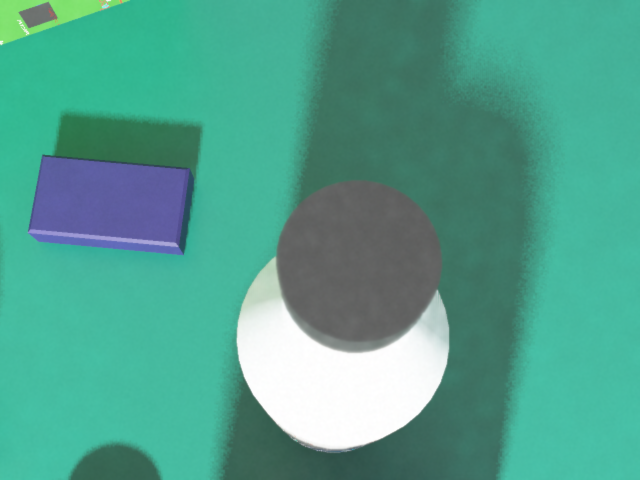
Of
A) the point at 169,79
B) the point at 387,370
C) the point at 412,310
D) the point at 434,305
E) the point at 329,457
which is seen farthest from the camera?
the point at 169,79

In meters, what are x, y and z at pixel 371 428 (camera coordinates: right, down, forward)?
(0.014, 0.050, 0.235)

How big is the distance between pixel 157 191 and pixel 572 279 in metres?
0.19

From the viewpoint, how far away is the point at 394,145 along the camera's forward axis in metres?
0.41

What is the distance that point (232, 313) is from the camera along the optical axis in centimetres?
39.0

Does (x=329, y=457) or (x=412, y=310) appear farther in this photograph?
(x=329, y=457)

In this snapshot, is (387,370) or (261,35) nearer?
(387,370)

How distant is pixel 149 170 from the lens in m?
0.39

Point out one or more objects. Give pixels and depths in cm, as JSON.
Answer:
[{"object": "bottle", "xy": [352, 308], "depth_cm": 15.7}]

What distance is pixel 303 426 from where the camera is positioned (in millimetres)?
237

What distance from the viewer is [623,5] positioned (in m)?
0.43

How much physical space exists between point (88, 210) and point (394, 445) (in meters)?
0.17

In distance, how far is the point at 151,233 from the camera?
0.38 meters

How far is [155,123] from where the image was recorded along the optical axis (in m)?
0.41

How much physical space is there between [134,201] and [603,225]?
0.21 m

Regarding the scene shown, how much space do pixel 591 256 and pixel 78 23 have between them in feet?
0.87

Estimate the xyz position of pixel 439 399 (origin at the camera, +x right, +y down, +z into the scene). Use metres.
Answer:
(0.052, 0.069, 0.381)

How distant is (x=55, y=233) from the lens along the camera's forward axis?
38.1 centimetres
